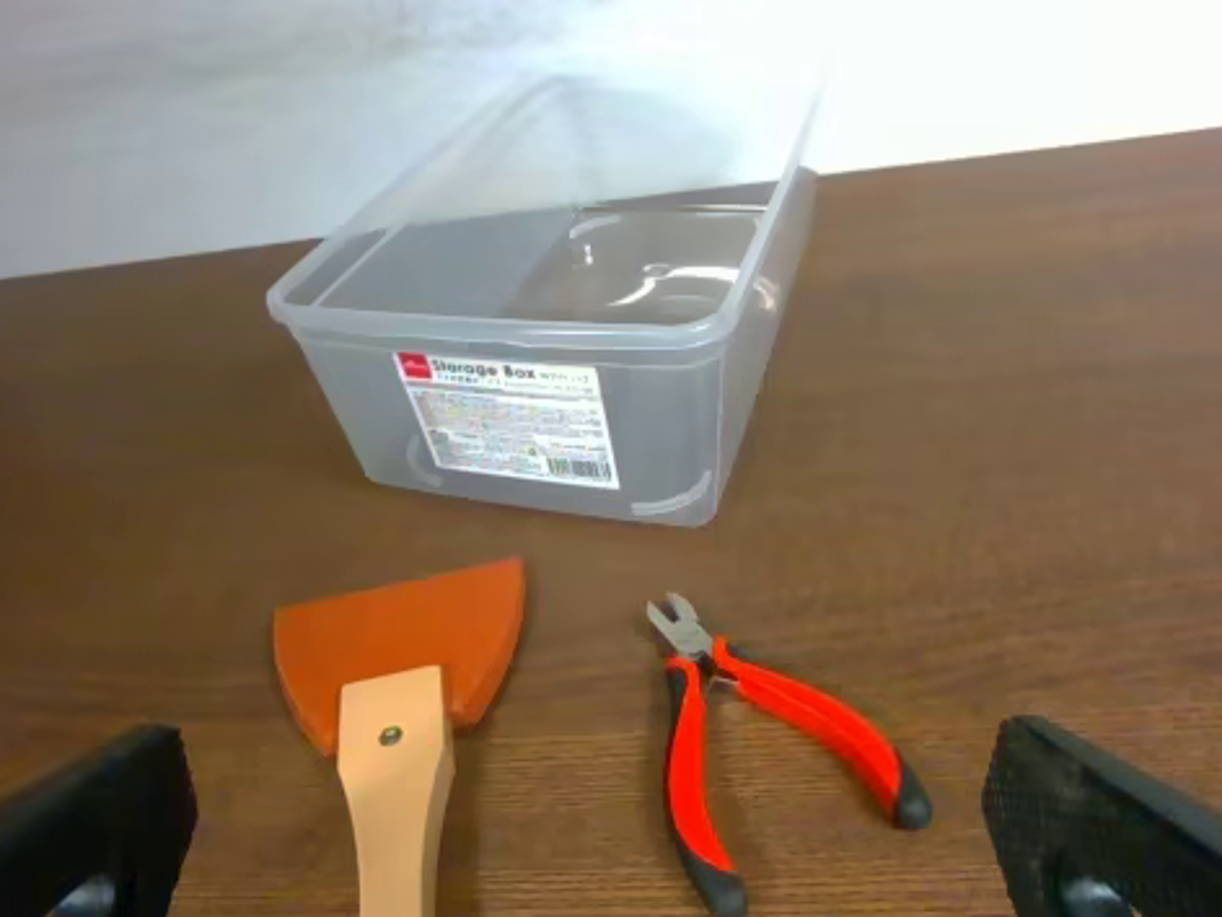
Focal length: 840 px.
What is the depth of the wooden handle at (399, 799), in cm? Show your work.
True size ≈ 3.0 cm
Endpoints: (348, 799), (446, 799)
Apparent size = 446 - 348 = 98 px
Distance = focal length · true size / apparent size = 840 · 3.0 / 98 = 25.7 cm
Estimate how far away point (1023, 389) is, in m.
0.379
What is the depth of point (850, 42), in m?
0.534
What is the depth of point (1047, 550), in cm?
30.6
